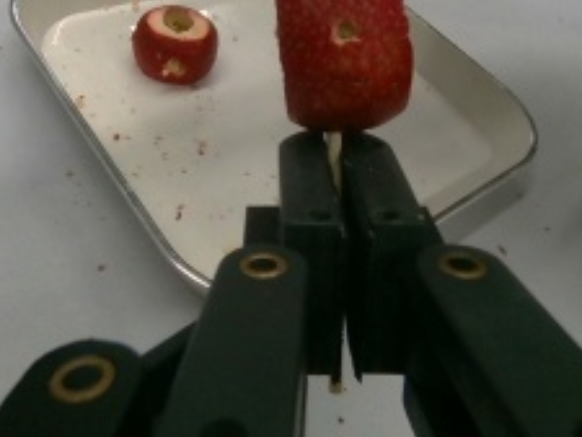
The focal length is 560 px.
(1) relative to the metal tray at (x=182, y=138), is the red hawthorn-like fruit at (x=345, y=21) left or right in the picture? Format: JSON
Solution: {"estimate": "right"}
(2) The red cored fruit at (x=174, y=37) stays put; if you carried the red hawthorn-like fruit at (x=345, y=21) there, would you move it right or left across the image? Format: JSON
Solution: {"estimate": "left"}
(3) To get to the red hawthorn-like fruit at (x=345, y=21), does the metal tray at (x=182, y=138) need to travel up or down in the frame? Format: JSON
Solution: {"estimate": "up"}
(4) Looking at the frame, which way is the red cored fruit at (x=174, y=37) from the metal tray at (x=182, y=138), up or down? Format: JSON
Solution: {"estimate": "up"}
(5) Okay, so there's the red hawthorn-like fruit at (x=345, y=21). Is the metal tray at (x=182, y=138) farther from the camera than that, or closer? Format: JSON
Solution: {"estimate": "farther"}
(6) Seen from the camera, does the red hawthorn-like fruit at (x=345, y=21) have to move closer or farther to get over to the red cored fruit at (x=174, y=37)? Format: JSON
Solution: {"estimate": "farther"}
(7) Is the width of the red cored fruit at (x=174, y=37) smaller than 2 in? Format: JSON
Solution: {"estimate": true}
